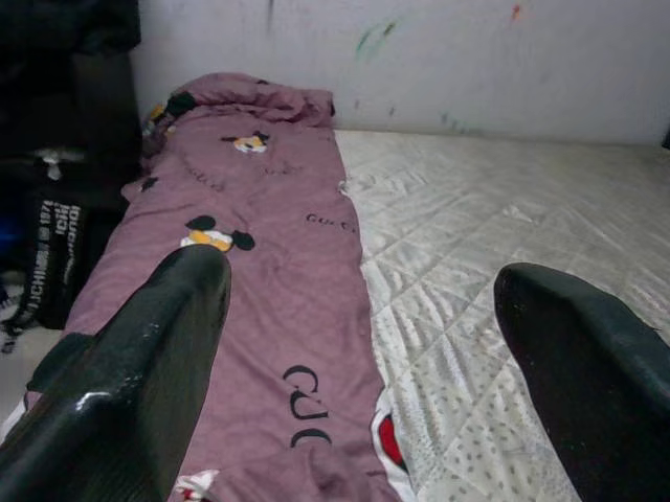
**50 cm — is the blanket near 272,272 closer than that to the camera?**
No.

**Would you say the surface at 202,482 lies more than 20 cm from where the camera is?**
Yes.

**Does the surface at 336,169 fall at a range of less than 200 cm from the camera?**
Yes.

**Using depth, how far is the blanket near 272,272 from the surface at 89,31? Tell me briefly.**
Estimated: 65.9 cm.

**What's the depth of the surface at 154,212 in this frame? Tell me briefly.**
Around 81.5 cm.

**How far does the camera sit from the surface at 523,195? Tell me briefly.**
Roughly 110.7 cm.

**Camera distance of the surface at 89,31? Tell me briefly.**
Maybe 87.5 cm.

**i need the depth for the surface at 64,228
Tell me briefly.**
Somewhere near 99.7 cm.

